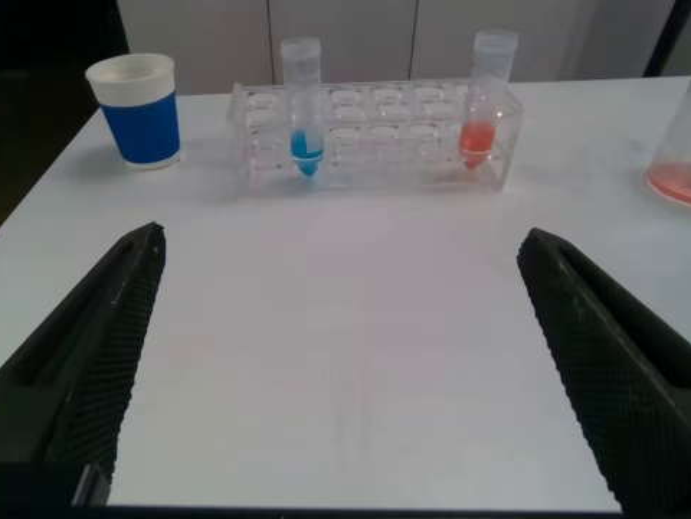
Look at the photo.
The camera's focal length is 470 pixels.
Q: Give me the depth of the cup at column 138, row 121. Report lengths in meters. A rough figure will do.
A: 0.43
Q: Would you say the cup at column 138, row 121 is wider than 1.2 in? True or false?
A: True
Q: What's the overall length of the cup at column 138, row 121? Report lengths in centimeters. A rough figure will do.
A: 11
